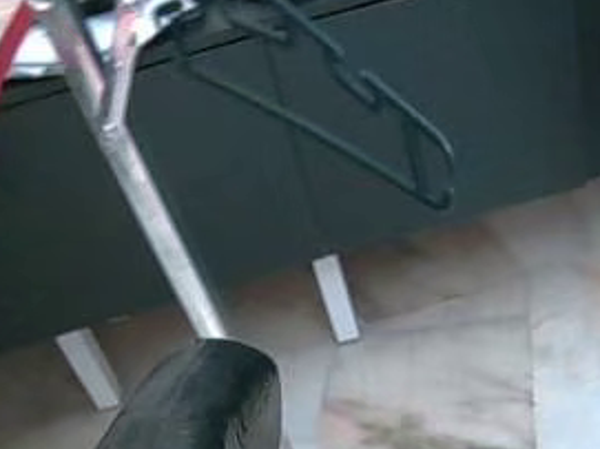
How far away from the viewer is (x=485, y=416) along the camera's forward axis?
4.023 ft

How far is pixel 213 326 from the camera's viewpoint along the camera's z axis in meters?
0.62

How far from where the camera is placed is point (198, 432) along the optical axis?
0.248 ft

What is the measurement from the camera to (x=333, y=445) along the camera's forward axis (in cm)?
126.7

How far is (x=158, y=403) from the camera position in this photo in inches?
3.23

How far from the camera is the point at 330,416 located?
1319mm

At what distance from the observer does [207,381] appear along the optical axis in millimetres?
87

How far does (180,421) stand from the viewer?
7.7 cm

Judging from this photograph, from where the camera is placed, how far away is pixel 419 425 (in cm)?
124.8
